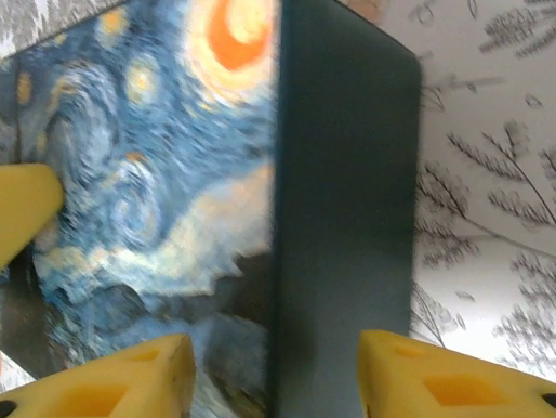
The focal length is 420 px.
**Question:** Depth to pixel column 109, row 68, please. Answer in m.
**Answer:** Pixel column 109, row 68 sits about 0.12 m away.

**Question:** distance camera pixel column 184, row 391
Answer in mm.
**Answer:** 86 mm, roughly.

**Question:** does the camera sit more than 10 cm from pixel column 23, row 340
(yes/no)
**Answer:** yes

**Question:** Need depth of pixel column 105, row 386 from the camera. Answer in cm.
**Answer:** Somewhere near 7 cm.

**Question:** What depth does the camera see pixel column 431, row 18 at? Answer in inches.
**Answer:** Around 5 in.

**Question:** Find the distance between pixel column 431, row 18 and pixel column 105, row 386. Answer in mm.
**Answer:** They're about 137 mm apart.

